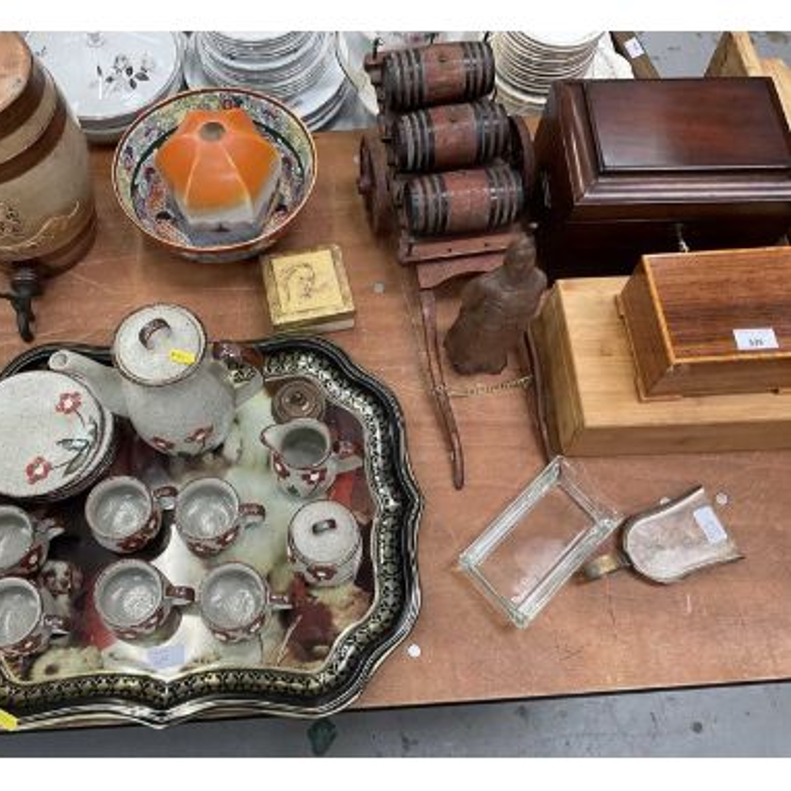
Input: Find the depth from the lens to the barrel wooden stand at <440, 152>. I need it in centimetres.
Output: The camera is 132.5 centimetres from the barrel wooden stand at <440, 152>.
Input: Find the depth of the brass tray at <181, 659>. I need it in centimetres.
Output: The camera is 125.6 centimetres from the brass tray at <181, 659>.
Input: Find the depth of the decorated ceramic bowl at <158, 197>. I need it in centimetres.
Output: The camera is 143.9 centimetres from the decorated ceramic bowl at <158, 197>.
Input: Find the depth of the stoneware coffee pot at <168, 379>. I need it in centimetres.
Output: The camera is 117.3 centimetres from the stoneware coffee pot at <168, 379>.
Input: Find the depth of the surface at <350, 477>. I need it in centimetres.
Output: The camera is 131.7 centimetres from the surface at <350, 477>.
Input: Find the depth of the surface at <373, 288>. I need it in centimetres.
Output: The camera is 146.3 centimetres from the surface at <373, 288>.
